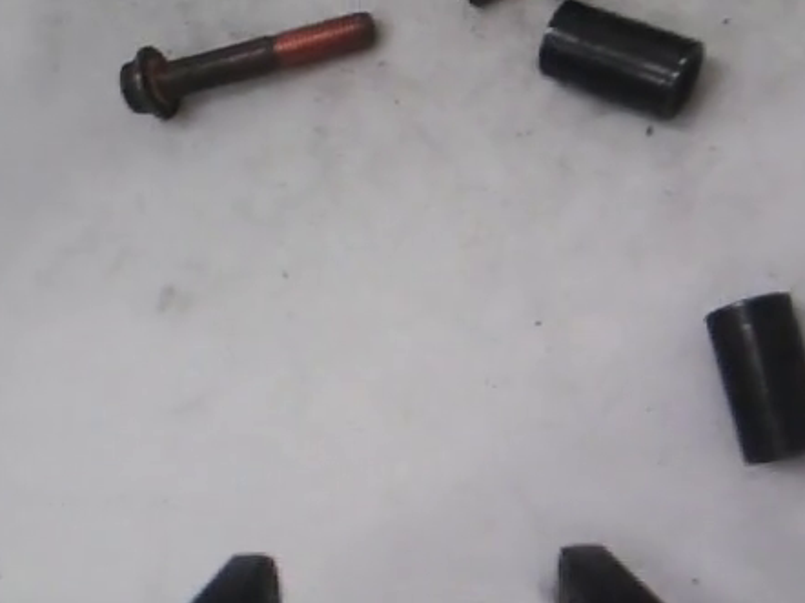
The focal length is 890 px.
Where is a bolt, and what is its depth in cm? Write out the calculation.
Pixel: (250, 62)
Opposite edges: (120, 88), (367, 48)
Span in the image = sqrt((367 - 120)^2 + (88 - 48)^2) = 250 px
True span: about 7.2 cm
Distance = focal length * true span / span in the image = 890 * 7.2 / 250 = 25.6 cm
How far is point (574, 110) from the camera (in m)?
0.22
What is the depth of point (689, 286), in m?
0.21
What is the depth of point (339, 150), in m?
0.24
